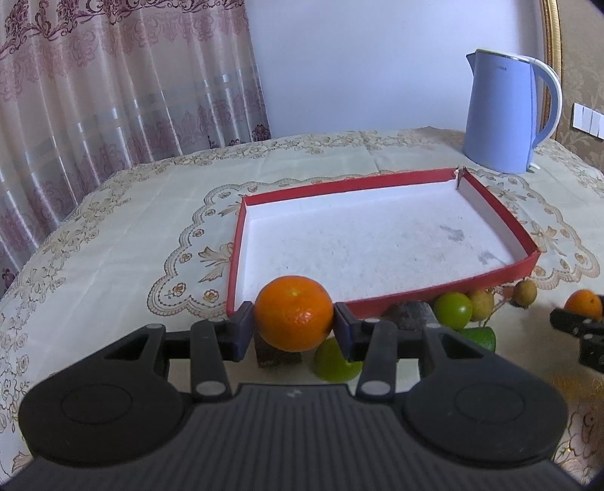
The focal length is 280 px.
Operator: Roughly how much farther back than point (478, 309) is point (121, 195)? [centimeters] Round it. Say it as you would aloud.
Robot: thirty-three centimetres
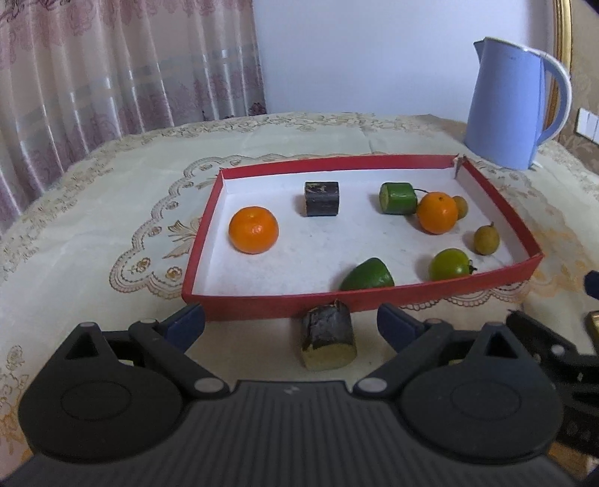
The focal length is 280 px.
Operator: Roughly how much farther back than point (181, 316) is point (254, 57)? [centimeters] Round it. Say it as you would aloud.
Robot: ninety-eight centimetres
